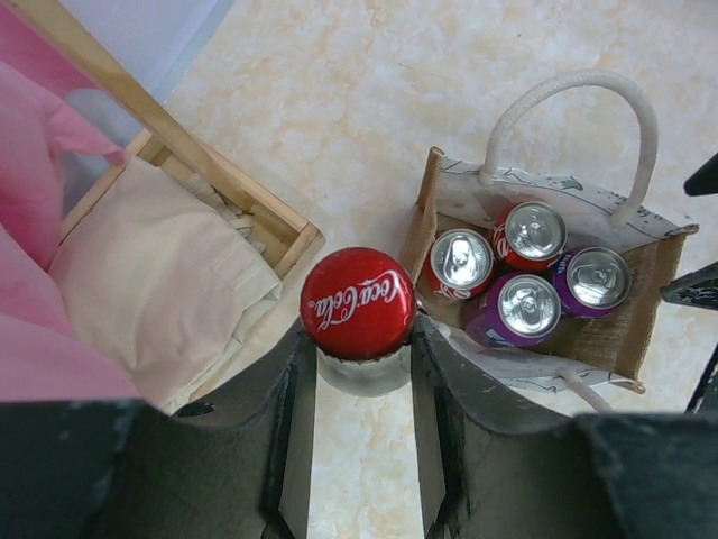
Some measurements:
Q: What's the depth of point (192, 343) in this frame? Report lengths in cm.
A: 41.6 cm
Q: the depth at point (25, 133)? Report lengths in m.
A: 0.352 m
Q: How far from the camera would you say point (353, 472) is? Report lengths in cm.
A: 8.3 cm
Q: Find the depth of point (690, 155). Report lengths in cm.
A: 50.6 cm
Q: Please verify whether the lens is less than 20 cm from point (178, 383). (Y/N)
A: N
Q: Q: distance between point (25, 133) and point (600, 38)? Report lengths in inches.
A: 24.5 in
